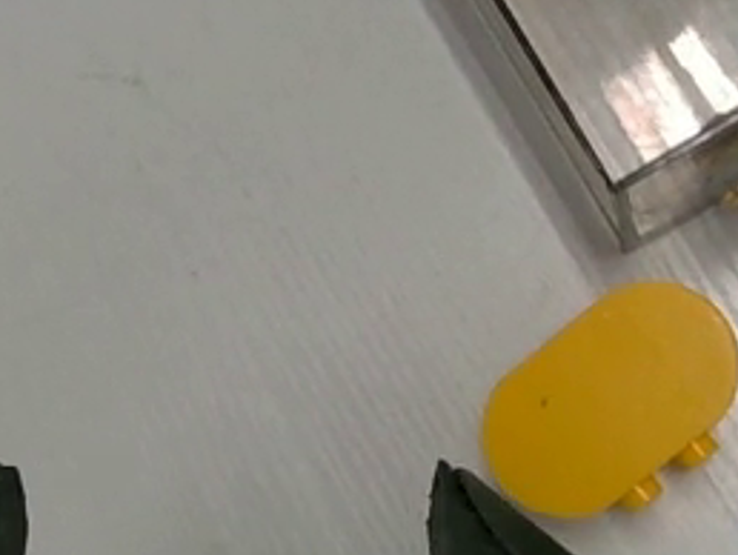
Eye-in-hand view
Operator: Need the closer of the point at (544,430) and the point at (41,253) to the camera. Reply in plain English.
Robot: The point at (544,430).
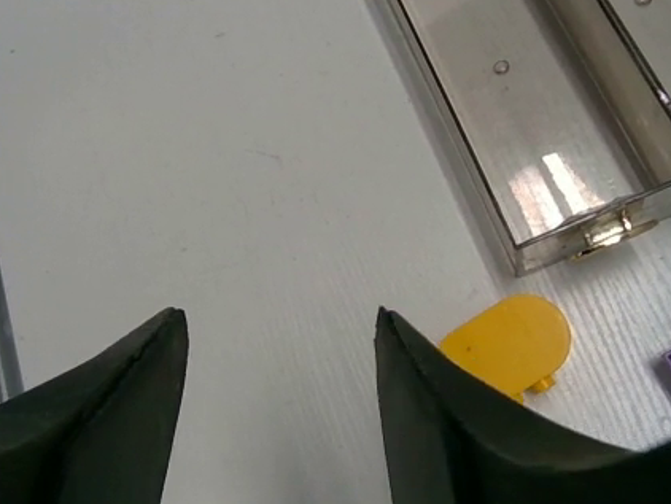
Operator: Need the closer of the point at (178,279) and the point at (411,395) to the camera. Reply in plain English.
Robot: The point at (411,395).
